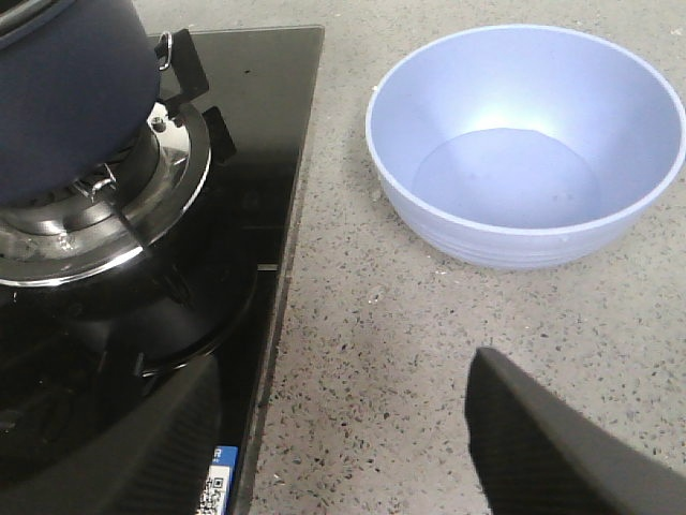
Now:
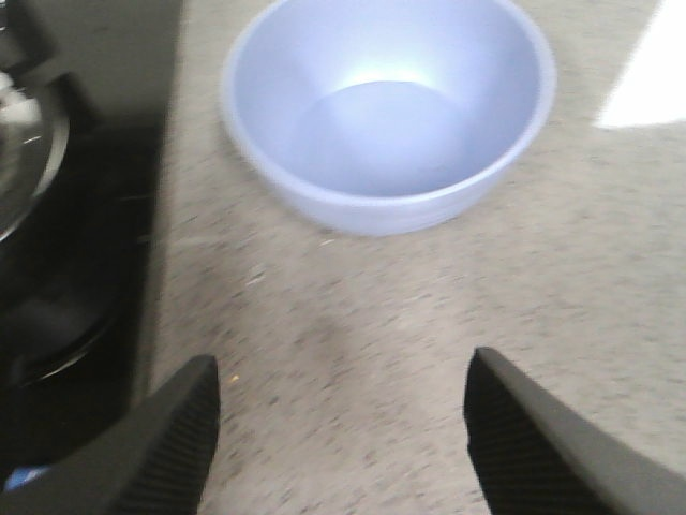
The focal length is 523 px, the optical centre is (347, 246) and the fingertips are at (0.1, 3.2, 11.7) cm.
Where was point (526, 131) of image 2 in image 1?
[661, 184]
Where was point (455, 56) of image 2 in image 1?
[581, 109]
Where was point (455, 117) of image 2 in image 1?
[577, 167]
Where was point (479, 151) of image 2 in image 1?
[606, 200]
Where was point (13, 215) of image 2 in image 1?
[165, 221]
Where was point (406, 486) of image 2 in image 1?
out of view
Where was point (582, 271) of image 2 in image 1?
out of view
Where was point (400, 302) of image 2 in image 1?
[515, 338]
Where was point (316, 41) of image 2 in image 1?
[447, 88]
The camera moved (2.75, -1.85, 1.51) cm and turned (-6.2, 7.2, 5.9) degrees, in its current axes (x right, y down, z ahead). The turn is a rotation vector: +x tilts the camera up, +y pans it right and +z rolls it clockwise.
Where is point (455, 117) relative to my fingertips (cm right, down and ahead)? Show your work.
Match in image 1: (577, 167)
Lens distortion: small
Without the rotation = (577, 167) rotated by (6.2, -7.2, -5.9) degrees = (495, 93)
Shift in x = 495 - 455 = 40 px
Pixels from centre = 495 - 347 = 148 px
Depth = (focal length * move right - pixels from centre * move ahead) / shift = (523 * 2.75 - 148 * 1.51) / 40 = (1438.25 - 223.48) / 40 = 1214.77 / 40 = 30.4 cm
Right of the camera = (x - centre x) * depth / focal length = (455 - 347) * 30.4 / 523 = 6.3 cm
Down from the camera = (y - centre y) * depth / focal length = (117 - 246) * 30.4 / 523 = -7.5 cm
From the fingertips = (right, down, depth) - fingertips = (6.3, -7.5, 30.4) - (0.1, 3.2, 11.7) = (6.2, -10.7, 18.7) cm
Between the fingers? no
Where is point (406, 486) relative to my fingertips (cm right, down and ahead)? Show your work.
Match in image 1: out of view, so can't triangulate
Depth by eye: about 22.4 cm
Right of the camera = (x - centre x) * depth / focal length = (406 - 347) * 22.4 / 523 = 2.5 cm
Down from the camera = (y - centre y) * depth / focal length = (486 - 246) * 22.4 / 523 = 10.3 cm
From the fingertips = (right, down, depth) - fingertips = (2.5, 10.3, 22.4) - (0.1, 3.2, 11.7) = (2.4, 7.1, 10.7) cm
Between the fingers? no
